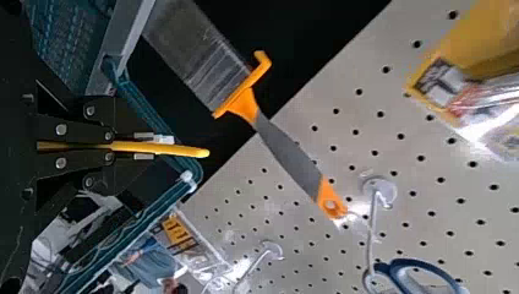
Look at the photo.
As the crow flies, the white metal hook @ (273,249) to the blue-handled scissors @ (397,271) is 0.199 m.
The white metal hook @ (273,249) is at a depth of 0.379 m.
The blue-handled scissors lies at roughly 0.208 m from the camera.
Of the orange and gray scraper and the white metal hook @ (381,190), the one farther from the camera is the white metal hook.
